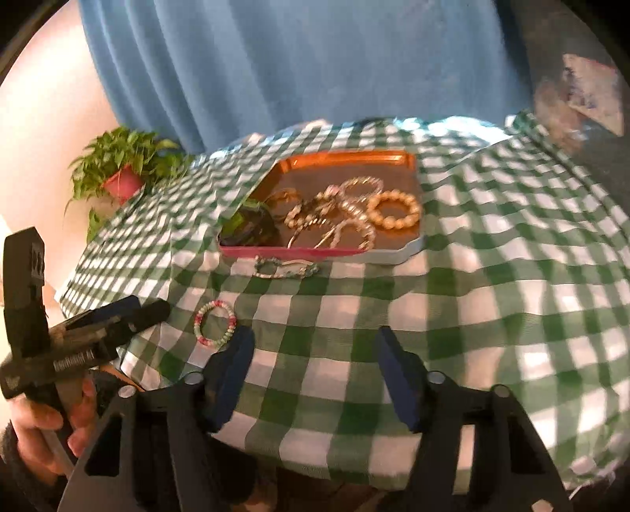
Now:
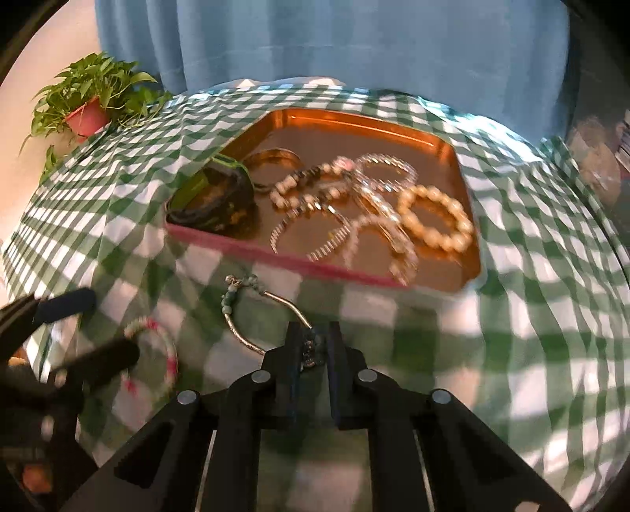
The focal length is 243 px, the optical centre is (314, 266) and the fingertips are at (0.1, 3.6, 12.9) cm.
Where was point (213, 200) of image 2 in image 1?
[248, 229]
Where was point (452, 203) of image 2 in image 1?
[407, 197]
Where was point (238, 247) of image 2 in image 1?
[266, 250]
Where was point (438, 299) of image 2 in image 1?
[387, 255]
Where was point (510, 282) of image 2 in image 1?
[455, 237]
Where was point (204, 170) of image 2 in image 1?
[239, 212]
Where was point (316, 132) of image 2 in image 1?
[313, 169]
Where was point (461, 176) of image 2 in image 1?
[416, 176]
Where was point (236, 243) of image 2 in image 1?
[265, 248]
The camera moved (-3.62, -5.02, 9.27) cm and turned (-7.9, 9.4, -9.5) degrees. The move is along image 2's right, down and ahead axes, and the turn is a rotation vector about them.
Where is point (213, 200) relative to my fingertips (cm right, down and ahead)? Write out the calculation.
Match in image 1: (248, 229)
Lens distortion: too large to triangulate
Depth by eye ≈ 16.5 cm
Right of the camera ≈ -7.5 cm
Down from the camera ≈ -5.0 cm
Offset = (right, down, depth) − fingertips = (-7.5, -5.0, 16.5) − (0.1, 3.6, 12.9) = (-7.6, -8.6, 3.6) cm
Is that point where the fingertips would close? no
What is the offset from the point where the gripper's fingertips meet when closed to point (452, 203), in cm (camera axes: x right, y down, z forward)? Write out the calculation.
Match in image 1: (407, 197)
Lens distortion: too large to triangulate
Depth by eye ≈ 17.8 cm
Right of the camera ≈ 11.8 cm
Down from the camera ≈ -5.4 cm
Offset = (right, down, depth) − fingertips = (11.8, -5.4, 17.8) − (0.1, 3.6, 12.9) = (11.7, -9.0, 4.9) cm
Is that point where the fingertips would close? no
